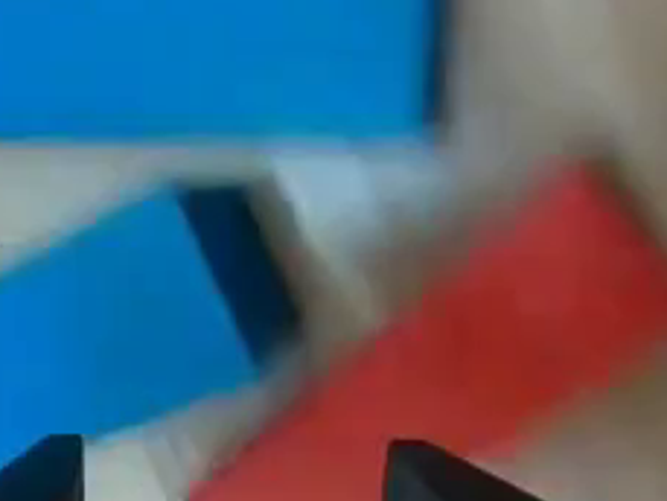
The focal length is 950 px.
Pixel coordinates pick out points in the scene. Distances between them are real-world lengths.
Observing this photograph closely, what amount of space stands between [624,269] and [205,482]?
0.07 metres

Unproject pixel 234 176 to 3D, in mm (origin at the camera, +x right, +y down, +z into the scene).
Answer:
(-16, -12, 153)

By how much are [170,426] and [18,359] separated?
33 millimetres

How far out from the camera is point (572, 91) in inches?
5.60

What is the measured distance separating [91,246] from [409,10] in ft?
0.18

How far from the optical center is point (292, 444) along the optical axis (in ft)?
0.46

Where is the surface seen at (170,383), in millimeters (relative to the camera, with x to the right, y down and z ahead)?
(-23, 19, 133)

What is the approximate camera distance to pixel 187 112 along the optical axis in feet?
0.46

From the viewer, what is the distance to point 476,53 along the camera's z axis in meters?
0.14

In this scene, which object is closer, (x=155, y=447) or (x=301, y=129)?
(x=301, y=129)

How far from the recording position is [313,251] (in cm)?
15.2

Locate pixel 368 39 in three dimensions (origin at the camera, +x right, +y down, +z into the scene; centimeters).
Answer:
(0.4, -2.8, 13.3)

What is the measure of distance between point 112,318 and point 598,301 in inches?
2.58

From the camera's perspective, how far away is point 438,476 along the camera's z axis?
0.309 feet

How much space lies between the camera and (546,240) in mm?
131

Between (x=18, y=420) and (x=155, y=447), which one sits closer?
(x=18, y=420)

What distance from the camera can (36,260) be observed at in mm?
134

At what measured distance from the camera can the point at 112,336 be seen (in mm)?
133

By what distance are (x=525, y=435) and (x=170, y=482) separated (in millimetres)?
62

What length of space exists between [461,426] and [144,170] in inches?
2.57
